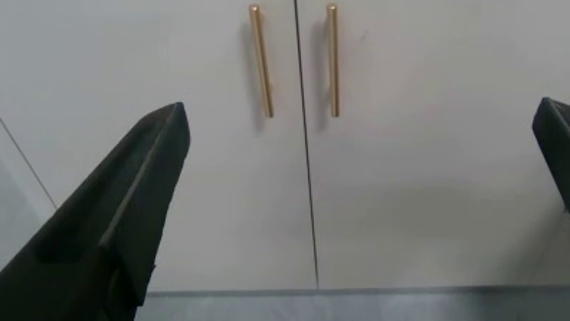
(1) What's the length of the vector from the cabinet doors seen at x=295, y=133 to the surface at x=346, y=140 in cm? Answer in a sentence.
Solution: The distance of the cabinet doors seen at x=295, y=133 from the surface at x=346, y=140 is about 6.7 cm.
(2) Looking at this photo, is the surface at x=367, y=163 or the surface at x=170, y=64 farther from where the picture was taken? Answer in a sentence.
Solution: Of the surface at x=367, y=163 and the surface at x=170, y=64, the camera is farther from the surface at x=367, y=163.
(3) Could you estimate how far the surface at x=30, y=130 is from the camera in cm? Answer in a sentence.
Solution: Along the camera's viewing axis, the surface at x=30, y=130 is 60.8 cm out.
